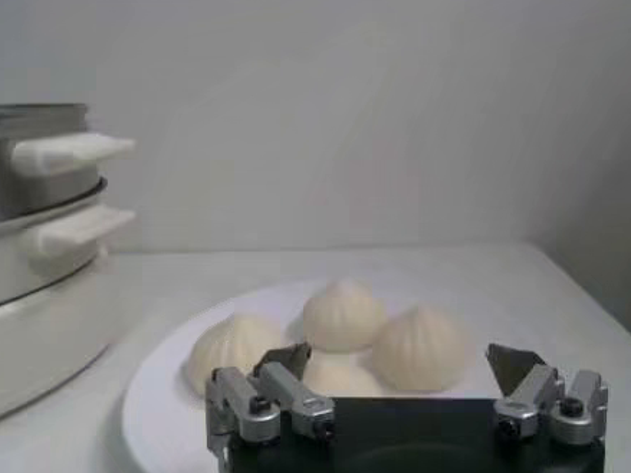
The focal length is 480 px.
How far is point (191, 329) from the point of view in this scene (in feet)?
1.48

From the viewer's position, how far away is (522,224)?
2.270 feet

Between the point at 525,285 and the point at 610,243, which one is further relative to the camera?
the point at 610,243

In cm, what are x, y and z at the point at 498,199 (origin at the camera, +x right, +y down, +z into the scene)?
(27.1, -5.6, 68.0)

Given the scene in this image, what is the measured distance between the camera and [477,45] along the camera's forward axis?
0.61m

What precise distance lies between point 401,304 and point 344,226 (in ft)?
0.65

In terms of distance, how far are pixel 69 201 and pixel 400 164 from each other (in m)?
0.41

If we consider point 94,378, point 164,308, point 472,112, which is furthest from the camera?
point 472,112

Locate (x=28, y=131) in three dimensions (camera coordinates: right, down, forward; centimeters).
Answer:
(-21.2, -7.8, 38.5)

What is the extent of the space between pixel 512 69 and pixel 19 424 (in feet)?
2.14

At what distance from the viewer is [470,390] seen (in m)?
0.36

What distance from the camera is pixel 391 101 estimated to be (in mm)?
641

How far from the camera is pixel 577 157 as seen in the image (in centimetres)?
65.4

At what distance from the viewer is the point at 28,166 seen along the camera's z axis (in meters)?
0.38

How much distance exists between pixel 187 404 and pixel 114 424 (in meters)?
0.06

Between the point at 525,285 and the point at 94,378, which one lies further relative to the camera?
the point at 525,285

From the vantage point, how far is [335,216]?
69.9 centimetres

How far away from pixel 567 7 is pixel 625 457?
0.55 meters

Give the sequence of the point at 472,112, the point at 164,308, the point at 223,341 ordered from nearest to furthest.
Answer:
the point at 223,341 → the point at 164,308 → the point at 472,112

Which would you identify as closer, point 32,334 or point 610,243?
point 32,334

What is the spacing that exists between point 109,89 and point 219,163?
0.16 m

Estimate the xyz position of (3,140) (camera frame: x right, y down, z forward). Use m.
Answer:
(-0.218, -0.068, 0.368)

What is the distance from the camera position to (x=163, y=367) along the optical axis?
40.4 cm
